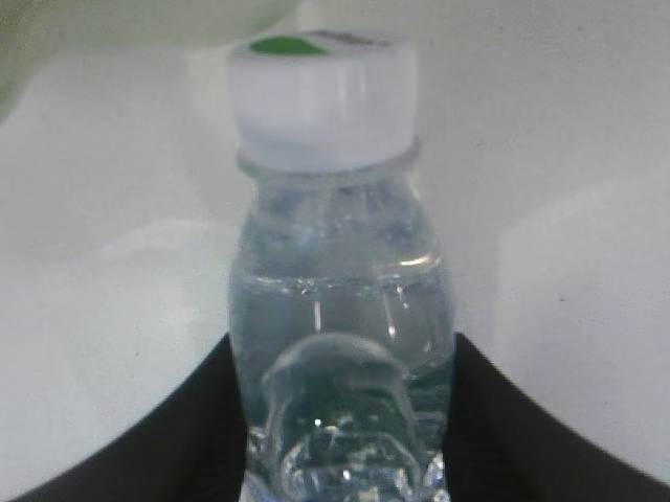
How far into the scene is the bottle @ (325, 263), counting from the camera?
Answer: 12.6 cm
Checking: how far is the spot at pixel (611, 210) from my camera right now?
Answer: 15.1 cm
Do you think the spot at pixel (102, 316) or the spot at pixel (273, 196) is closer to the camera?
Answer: the spot at pixel (273, 196)
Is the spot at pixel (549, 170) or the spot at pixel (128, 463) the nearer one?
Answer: the spot at pixel (128, 463)
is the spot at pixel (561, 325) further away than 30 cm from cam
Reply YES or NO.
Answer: NO
